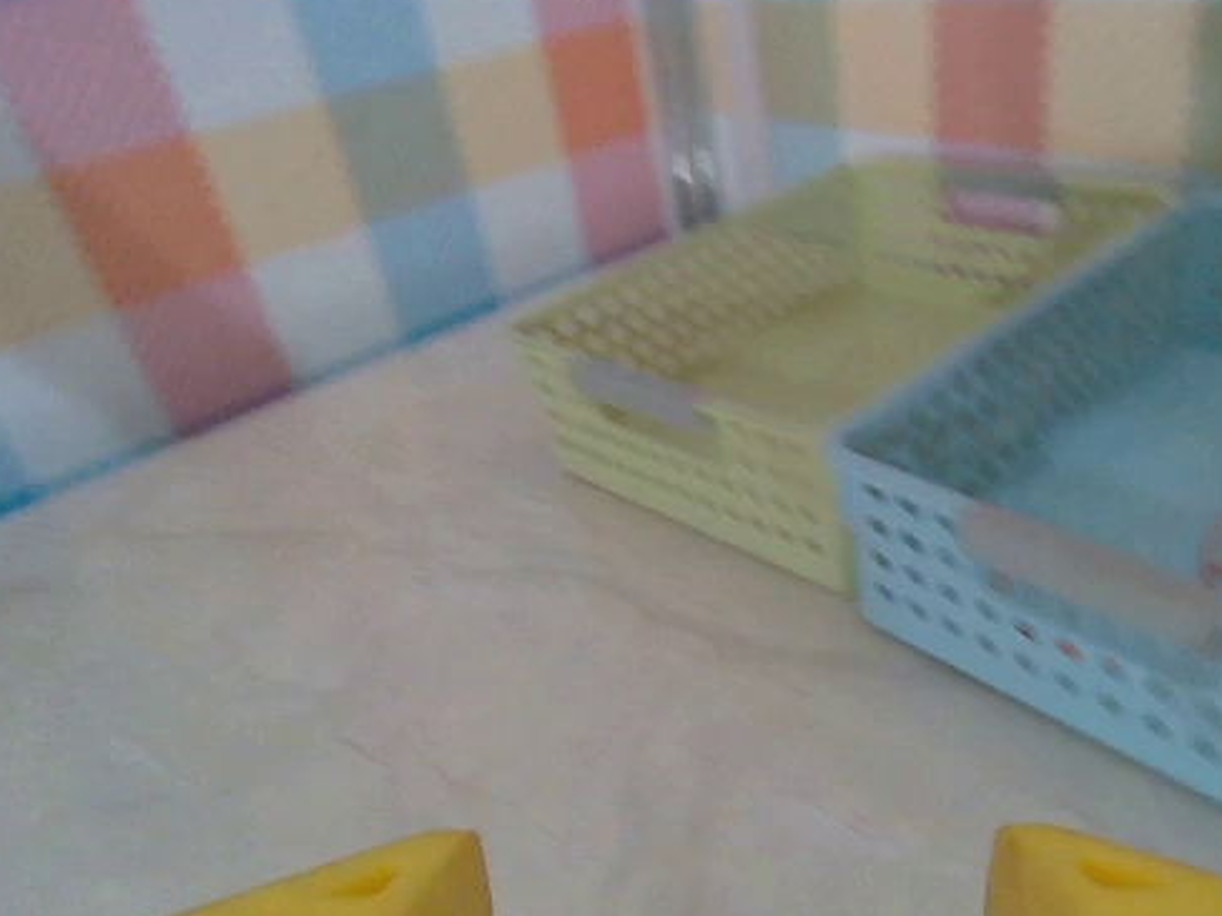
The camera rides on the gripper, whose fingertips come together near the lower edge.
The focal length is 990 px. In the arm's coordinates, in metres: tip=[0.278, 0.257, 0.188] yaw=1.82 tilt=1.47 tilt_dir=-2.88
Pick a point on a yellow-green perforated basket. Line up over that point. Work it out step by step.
Yellow-green perforated basket: pixel (686, 468)
Going straight down, the gripper lands: below the picture
Offset right in the picture ~ -0.034 m
Offset up in the picture ~ 0.308 m
Picture right, in the arm's axes = (cos(yaw), sin(yaw)) = (cos(1.82), sin(1.82)) = (-0.247, 0.969)
Picture up, in the arm's axes = (-sin(yaw), cos(yaw)) = (-0.969, -0.247)
Move = offset right * picture right + offset up * picture up = -0.034 * (-0.247, 0.969) + 0.308 * (-0.969, -0.247) = (-0.290, -0.109) m
New position = tip + move = (0.278, 0.257) + (-0.290, -0.109) = (-0.012, 0.148) m
Length of the move = sqrt((-0.290)**2 + (-0.109)**2) = 0.310 m
Lined up before moving (within 0.02 m)? 0.310 >= 0.02, so no
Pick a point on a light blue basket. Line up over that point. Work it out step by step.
Light blue basket: pixel (1110, 658)
Going straight down, the gripper lands: below the picture
Offset right in the picture ~ 0.097 m
Offset up in the picture ~ 0.162 m
Picture right, in the arm's axes = (cos(yaw), sin(yaw)) = (cos(1.82), sin(1.82)) = (-0.247, 0.969)
Picture up, in the arm's axes = (-sin(yaw), cos(yaw)) = (-0.969, -0.247)
Move = offset right * picture right + offset up * picture up = 0.097 * (-0.247, 0.969) + 0.162 * (-0.969, -0.247) = (-0.181, 0.054) m
New position = tip + move = (0.278, 0.257) + (-0.181, 0.054) = (0.097, 0.311) m
Length of the move = sqrt((-0.181)**2 + 0.054**2) = 0.189 m
Lined up before moving (within 0.02 m)? 0.189 >= 0.02, so no
